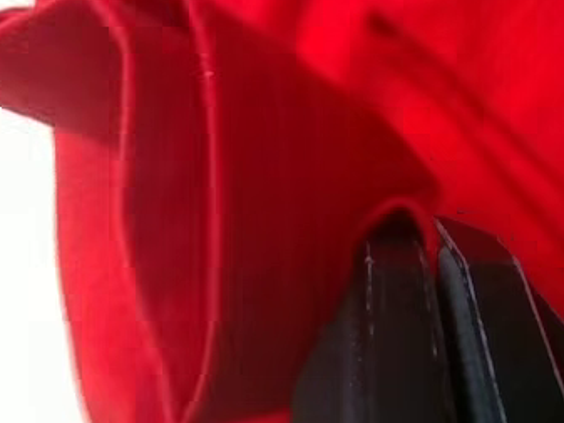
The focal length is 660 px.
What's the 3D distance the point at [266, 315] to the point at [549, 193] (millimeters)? It's about 52 millimeters.
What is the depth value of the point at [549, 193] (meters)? Roughly 0.099 meters from the viewpoint.
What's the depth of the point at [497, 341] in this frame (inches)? That's 2.4 inches.
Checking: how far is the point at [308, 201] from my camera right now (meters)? About 0.078 meters.
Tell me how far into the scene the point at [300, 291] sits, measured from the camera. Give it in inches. Roughly 3.0 inches from the viewpoint.
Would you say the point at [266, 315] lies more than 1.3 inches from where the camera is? Yep.
